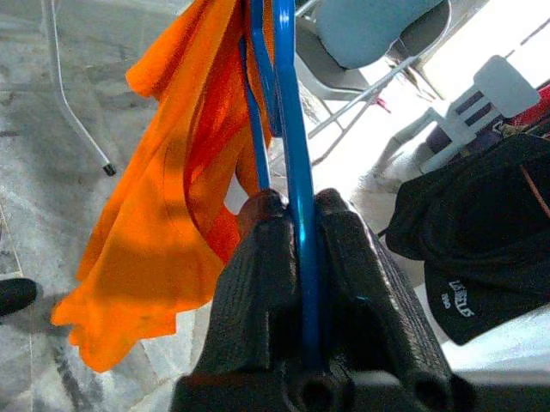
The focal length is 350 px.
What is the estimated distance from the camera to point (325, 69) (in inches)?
40.78

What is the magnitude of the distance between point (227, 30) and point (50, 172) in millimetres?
867

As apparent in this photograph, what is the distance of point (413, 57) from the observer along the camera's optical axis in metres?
1.04

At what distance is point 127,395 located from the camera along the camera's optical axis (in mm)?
697

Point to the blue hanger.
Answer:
(290, 128)

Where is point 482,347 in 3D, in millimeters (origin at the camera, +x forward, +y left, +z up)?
(743, -441, -313)

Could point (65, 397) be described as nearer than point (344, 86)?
Yes

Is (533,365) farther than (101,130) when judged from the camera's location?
No

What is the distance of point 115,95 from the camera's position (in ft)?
3.47

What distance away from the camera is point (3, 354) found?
2.071 ft

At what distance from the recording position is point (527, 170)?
28.29 inches

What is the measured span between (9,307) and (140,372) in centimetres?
28.2

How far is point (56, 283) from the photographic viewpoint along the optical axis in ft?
2.39

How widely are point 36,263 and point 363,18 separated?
108.3cm

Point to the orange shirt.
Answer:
[164, 232]

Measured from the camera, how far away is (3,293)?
65.2 cm

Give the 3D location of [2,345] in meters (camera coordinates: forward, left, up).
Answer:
(0.637, 0.504, -0.265)

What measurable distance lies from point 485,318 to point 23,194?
103.5cm

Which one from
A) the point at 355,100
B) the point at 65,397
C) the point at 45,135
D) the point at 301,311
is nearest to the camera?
the point at 301,311
